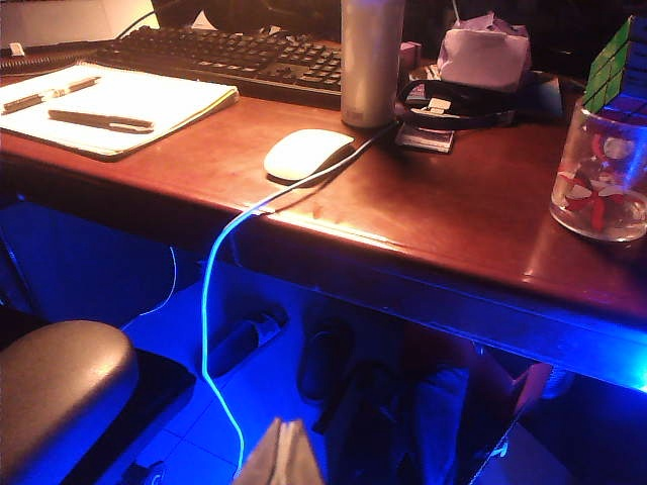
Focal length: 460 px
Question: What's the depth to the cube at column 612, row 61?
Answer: About 312mm

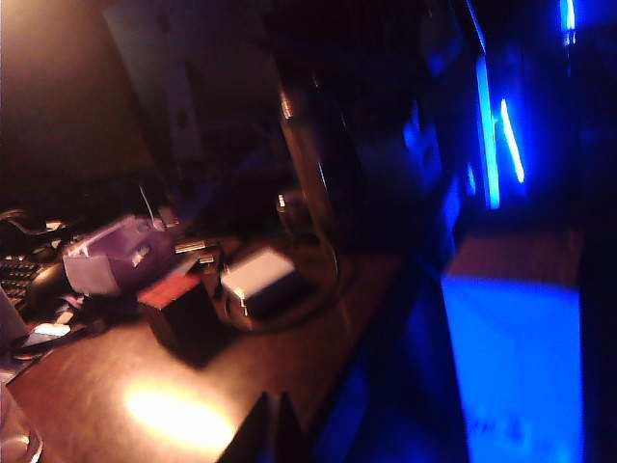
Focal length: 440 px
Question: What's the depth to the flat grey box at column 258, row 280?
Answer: About 537mm

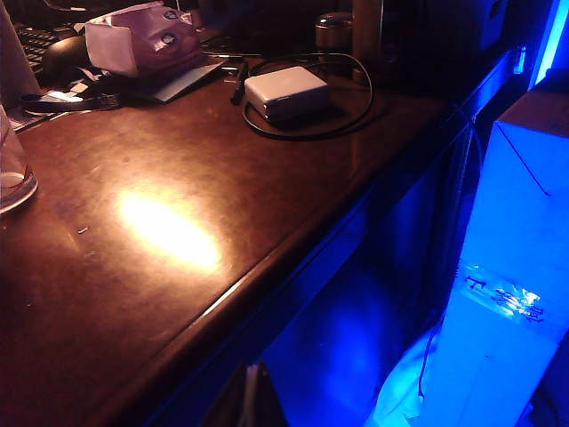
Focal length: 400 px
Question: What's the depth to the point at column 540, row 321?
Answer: About 414mm

